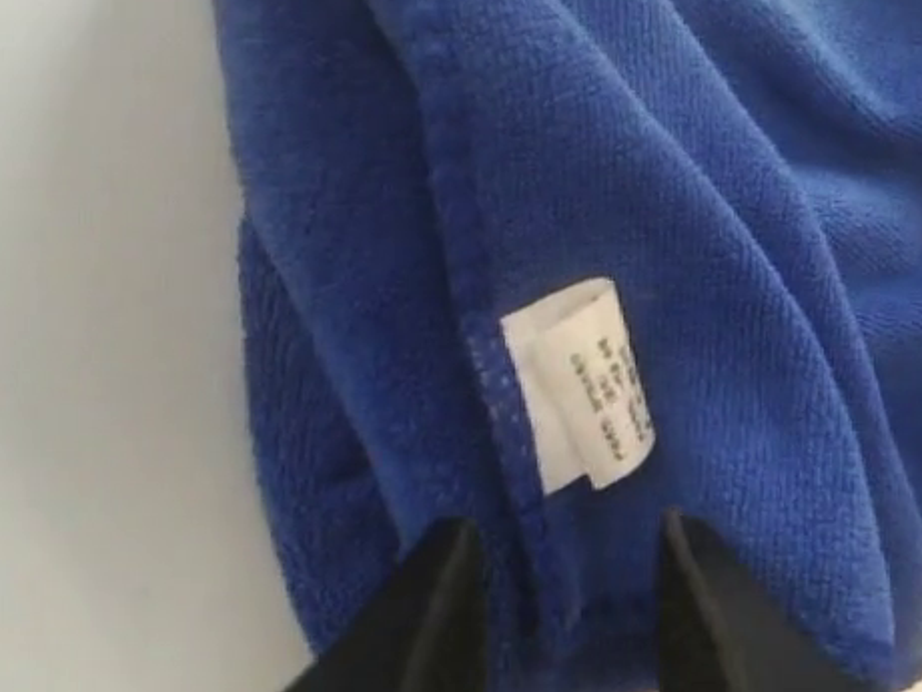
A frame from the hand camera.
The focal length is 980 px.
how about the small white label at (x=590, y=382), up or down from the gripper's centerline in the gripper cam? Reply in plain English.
Camera frame says up.
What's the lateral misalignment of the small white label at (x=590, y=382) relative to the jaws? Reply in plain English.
That's 0.3 centimetres right.
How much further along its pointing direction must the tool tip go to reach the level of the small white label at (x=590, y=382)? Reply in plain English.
2.1 centimetres ahead.
